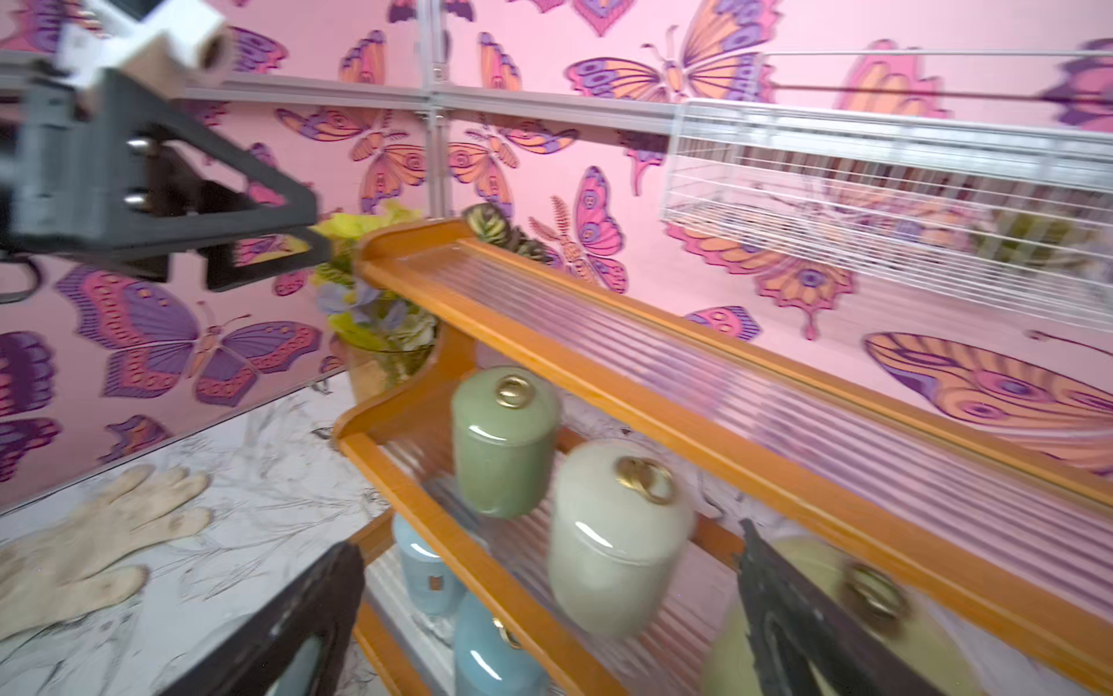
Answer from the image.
In camera directions, the pale glove at column 141, row 508 must be moved to the blue canister at column 496, row 668 by 40.7 cm right, 3.1 cm down and 16.6 cm back.
To place the pale glove at the white canister at column 624, row 518, the robot would have to move it horizontally to the right in the image.
Compared with the pale glove, the sage green tea canister at column 504, row 402 sits to the right in the photo.
Vertical direction in the photo, the sage green tea canister at column 504, row 402 to the pale glove: down.
the white canister at column 624, row 518 is the destination; in depth from the camera, the pale glove goes closer
